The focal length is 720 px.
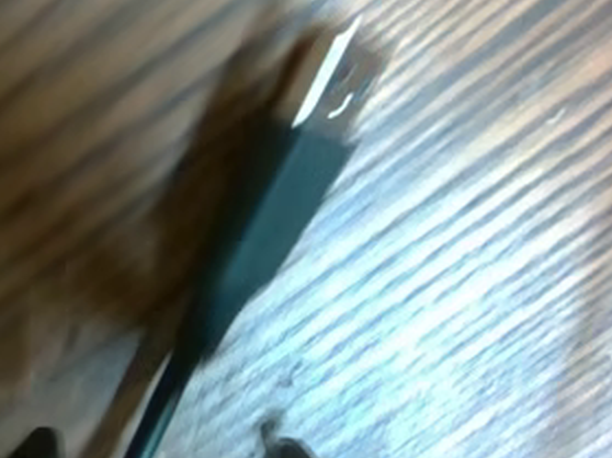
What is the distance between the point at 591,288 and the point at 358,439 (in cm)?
4.5

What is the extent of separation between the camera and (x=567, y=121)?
11.4cm

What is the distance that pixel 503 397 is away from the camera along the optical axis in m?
0.129

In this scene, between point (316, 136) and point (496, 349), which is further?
point (496, 349)

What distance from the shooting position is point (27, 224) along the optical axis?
0.095 metres

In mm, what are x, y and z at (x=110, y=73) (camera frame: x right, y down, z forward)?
(-26, -21, 92)

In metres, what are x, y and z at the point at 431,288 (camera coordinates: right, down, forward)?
(0.019, 0.009, 0.117)

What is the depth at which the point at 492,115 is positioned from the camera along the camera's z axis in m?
0.110

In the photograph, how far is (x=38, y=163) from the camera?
93mm

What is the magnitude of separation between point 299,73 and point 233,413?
0.055 m

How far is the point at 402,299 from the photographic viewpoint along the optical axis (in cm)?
11.6

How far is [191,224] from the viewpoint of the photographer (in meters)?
0.102

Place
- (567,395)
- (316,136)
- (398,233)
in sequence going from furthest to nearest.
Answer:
(567,395)
(398,233)
(316,136)

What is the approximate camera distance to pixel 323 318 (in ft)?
0.373

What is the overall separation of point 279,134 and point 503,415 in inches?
2.68

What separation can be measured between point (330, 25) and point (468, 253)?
4.2 centimetres

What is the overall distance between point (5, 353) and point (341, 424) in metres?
0.056

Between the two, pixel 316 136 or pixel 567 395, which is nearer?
pixel 316 136

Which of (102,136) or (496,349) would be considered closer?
(102,136)

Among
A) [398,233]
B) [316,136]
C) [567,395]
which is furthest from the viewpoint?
[567,395]

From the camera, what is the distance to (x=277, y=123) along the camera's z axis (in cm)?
9.6

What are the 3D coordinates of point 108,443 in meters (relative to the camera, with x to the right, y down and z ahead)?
(-0.031, 0.034, 0.110)
